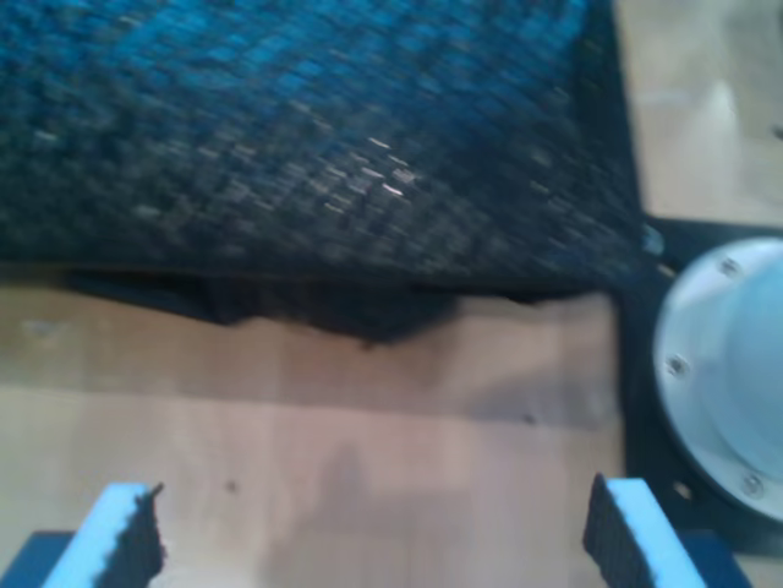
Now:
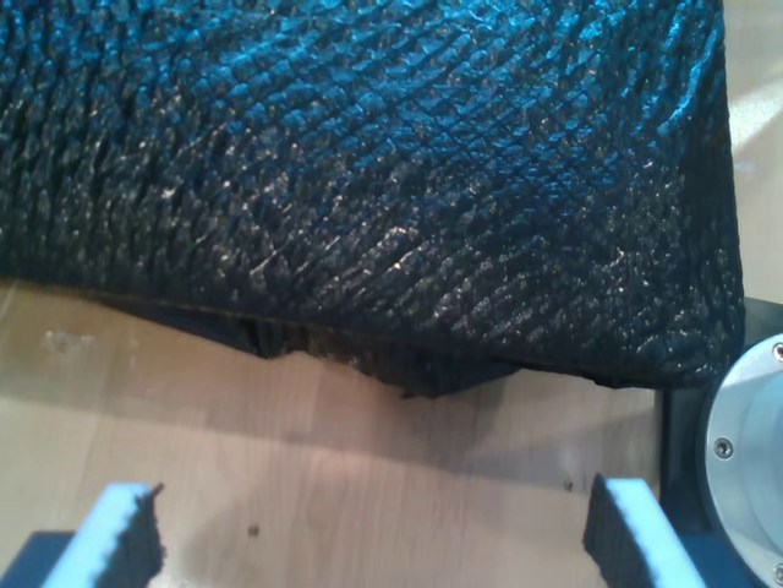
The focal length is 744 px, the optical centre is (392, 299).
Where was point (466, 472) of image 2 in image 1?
[432, 414]
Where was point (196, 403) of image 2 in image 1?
[166, 374]
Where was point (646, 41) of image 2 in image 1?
out of view
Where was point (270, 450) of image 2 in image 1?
[240, 411]
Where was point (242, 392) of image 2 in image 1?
[209, 360]
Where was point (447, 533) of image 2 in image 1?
[416, 474]
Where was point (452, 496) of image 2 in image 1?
[419, 438]
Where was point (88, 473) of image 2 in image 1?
[72, 448]
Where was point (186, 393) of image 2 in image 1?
[157, 366]
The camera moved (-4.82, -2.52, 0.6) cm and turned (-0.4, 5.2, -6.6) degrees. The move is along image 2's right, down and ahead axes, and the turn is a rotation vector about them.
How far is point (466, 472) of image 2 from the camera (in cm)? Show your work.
In image 1: (432, 414)
Lens distortion: small
Without the rotation = (432, 414) rotated by (0.4, -5.2, 6.6) degrees = (351, 409)
Shift in x = 351 - 466 = -115 px
Pixels from centre = 351 - 392 = -41 px
Depth = (focal length * move right - pixels from centre * move ahead) / shift = (744 * (-4.82) - (-41) * 0.6) / (-115) = (-3586.08 - (-24.6)) / (-115) = -3561.48 / (-115) = 31.0 cm
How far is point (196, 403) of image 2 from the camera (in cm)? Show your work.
In image 1: (166, 374)
Lens distortion: small
Without the rotation = (166, 374) rotated by (0.4, -5.2, 6.6) degrees = (83, 340)
Shift in x = 83 - 196 = -113 px
Pixels from centre = 83 - 392 = -309 px
Depth = (focal length * move right - pixels from centre * move ahead) / shift = (744 * (-4.82) - (-309) * 0.6) / (-113) = (-3586.08 - (-185.4)) / (-113) = -3400.68 / (-113) = 30.1 cm
